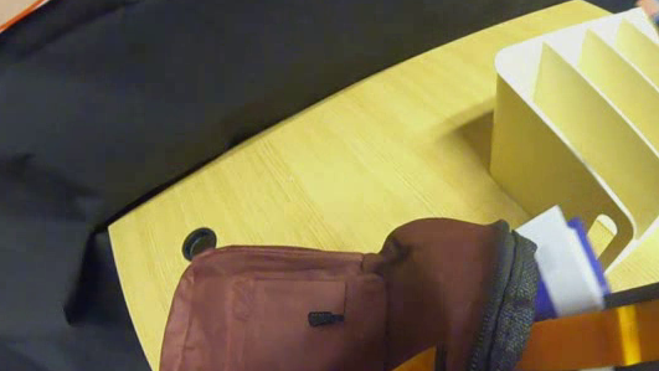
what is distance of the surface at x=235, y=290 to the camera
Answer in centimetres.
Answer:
37.9 cm
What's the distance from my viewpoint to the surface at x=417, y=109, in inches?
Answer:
23.6 in
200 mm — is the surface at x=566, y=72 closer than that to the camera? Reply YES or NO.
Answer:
NO
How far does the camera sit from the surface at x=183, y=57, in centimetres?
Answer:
43.1 cm
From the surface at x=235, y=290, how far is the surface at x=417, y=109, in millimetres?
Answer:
407 mm
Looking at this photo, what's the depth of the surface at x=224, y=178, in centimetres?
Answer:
59.4 cm
